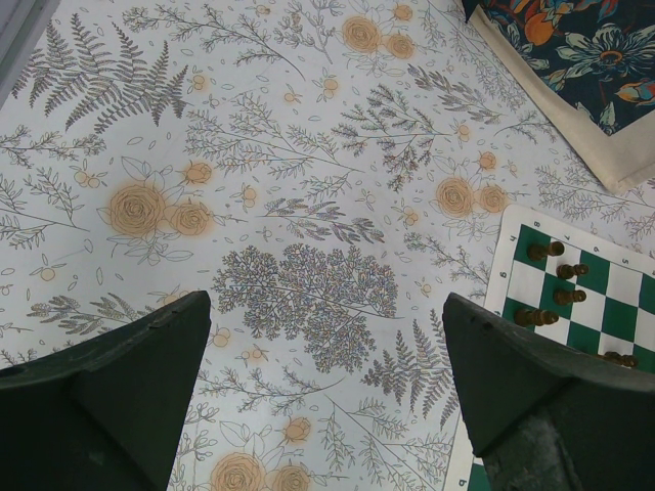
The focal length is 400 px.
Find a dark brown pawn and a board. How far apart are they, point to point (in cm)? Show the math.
Dark brown pawn: pixel (537, 251), depth ≈ 38.3 cm
Board: pixel (615, 319), depth ≈ 39.6 cm
Gap across the image ≈ 11.0 cm
Depth gap = 39.6 - 38.3 = 1.3 cm
Total distance = sqrt(gap across the image^2 + depth gap^2) = sqrt(11.0^2 + 1.3^2) = 11.1 cm
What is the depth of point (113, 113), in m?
0.320
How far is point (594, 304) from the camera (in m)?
0.394
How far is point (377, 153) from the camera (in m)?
0.368
